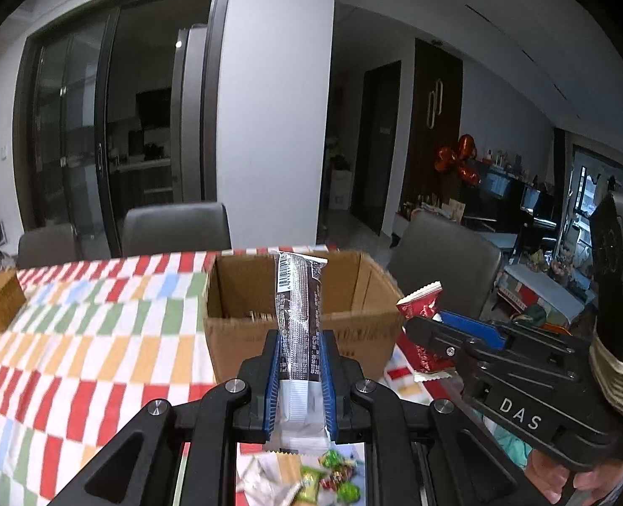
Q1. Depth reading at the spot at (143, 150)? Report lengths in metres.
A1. 2.85 m

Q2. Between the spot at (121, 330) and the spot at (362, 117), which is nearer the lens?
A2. The spot at (121, 330)

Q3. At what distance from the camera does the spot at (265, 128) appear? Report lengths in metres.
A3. 1.25 m

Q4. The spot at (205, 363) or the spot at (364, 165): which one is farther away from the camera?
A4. The spot at (364, 165)

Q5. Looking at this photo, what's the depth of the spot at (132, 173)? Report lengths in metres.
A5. 2.69 m

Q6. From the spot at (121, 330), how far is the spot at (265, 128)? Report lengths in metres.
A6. 1.20 m

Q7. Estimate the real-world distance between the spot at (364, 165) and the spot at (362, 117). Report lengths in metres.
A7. 0.68 m

